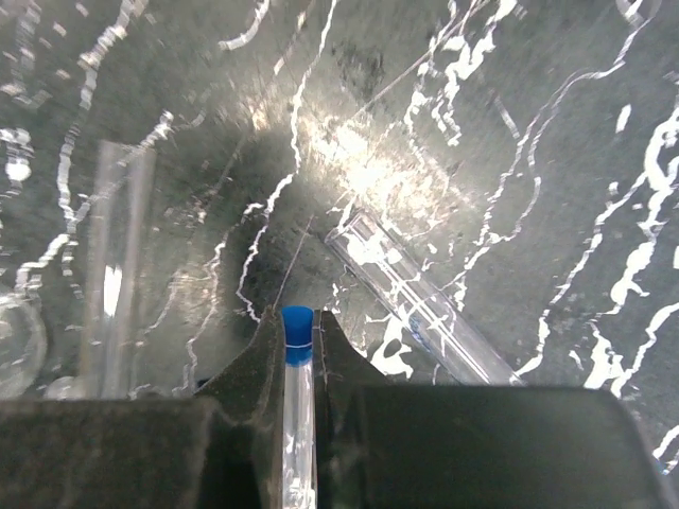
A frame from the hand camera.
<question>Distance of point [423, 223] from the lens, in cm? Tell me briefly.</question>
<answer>Point [423, 223] lies at roughly 19.0 cm from the camera.</answer>
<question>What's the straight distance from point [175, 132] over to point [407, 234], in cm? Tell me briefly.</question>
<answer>A straight line from point [175, 132] to point [407, 234] would be 9.9 cm long.</answer>
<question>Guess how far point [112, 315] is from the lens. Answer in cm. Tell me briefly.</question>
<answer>The camera is separated from point [112, 315] by 17.8 cm.</answer>
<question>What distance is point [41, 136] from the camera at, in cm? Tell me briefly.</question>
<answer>Looking through the camera, point [41, 136] is about 16.1 cm away.</answer>
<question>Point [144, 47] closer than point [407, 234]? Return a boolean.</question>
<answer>true</answer>
